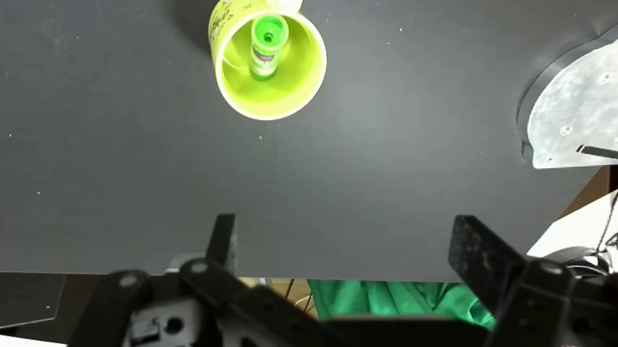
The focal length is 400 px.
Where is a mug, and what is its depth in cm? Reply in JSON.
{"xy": [277, 105], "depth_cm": 33.9}
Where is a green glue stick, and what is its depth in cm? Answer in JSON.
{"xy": [264, 58], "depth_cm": 30.8}
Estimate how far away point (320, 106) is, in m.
0.44
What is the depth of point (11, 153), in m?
0.40
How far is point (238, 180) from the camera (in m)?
0.48
